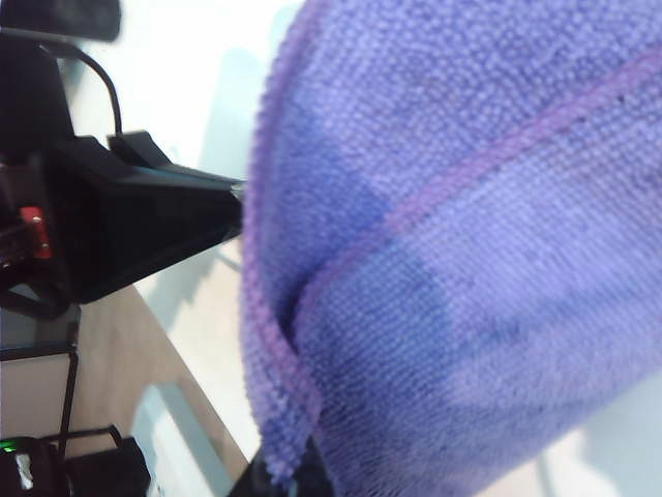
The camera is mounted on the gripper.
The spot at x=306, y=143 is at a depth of 113mm.
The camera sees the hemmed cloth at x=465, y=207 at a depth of 106mm.
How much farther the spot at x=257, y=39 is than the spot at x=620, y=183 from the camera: 195mm.
